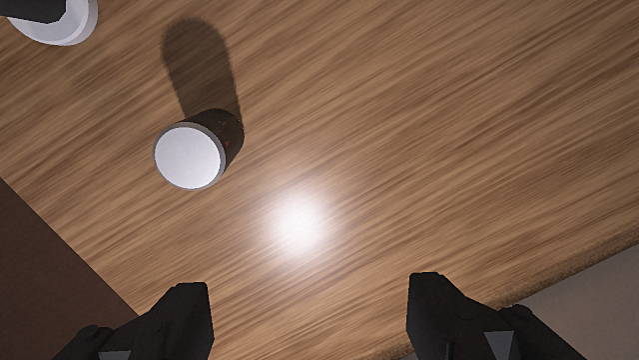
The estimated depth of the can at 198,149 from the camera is 28.9 cm.
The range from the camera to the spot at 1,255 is 118.2 cm.
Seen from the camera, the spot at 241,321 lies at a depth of 50.3 cm.
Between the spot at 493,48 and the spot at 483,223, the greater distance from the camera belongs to the spot at 483,223.
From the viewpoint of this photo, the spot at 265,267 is 47.4 cm away.
